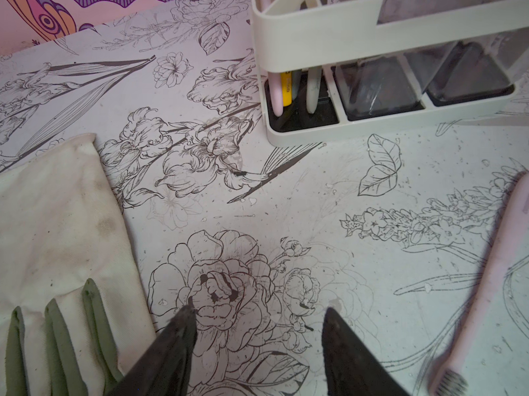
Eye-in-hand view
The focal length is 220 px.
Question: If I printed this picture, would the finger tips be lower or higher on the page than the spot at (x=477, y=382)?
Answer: higher

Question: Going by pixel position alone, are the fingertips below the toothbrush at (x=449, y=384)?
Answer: no

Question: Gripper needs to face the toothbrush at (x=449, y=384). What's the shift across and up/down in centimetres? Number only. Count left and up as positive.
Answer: -11.3, -6.6

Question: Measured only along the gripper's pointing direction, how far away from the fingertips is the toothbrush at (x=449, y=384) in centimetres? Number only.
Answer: 0.7

